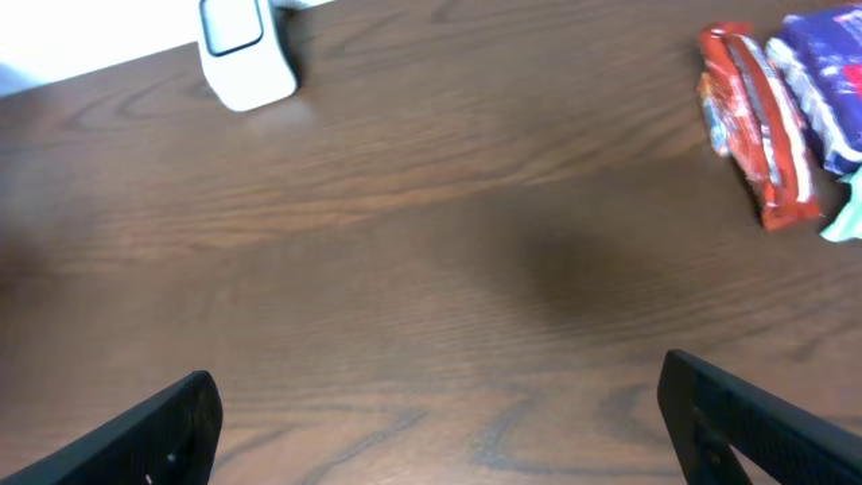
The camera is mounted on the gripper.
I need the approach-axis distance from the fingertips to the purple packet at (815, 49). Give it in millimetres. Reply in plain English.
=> The along-axis distance from the fingertips to the purple packet at (815, 49) works out to 292 mm.
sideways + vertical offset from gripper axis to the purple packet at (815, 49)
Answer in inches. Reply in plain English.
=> The in-plane displacement from the gripper axis to the purple packet at (815, 49) amounts to 11.6 in to the right and 2.6 in up.
